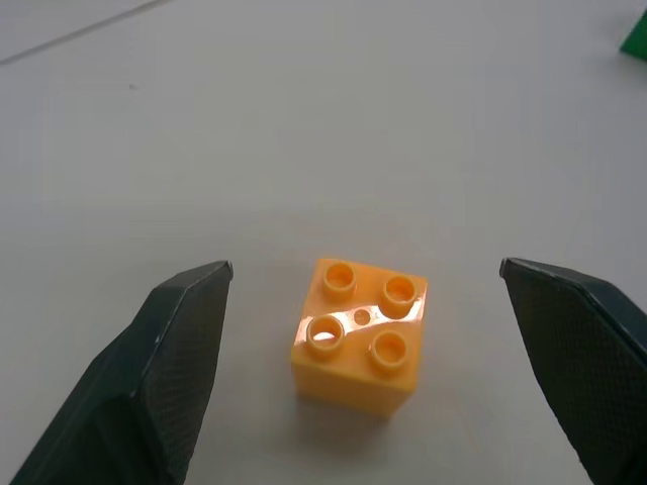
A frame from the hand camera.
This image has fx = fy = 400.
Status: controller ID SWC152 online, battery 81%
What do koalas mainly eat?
Koalas mainly eat eucalyptus leaves.

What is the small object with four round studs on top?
A toy building brick

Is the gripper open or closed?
The gripper is open.

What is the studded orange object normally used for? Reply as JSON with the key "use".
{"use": "building toy structures by snapping bricks together"}

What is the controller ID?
SWC152

For the log: distance between the spot at pixel (360, 334) and pixel (398, 341)?
0.4 inches

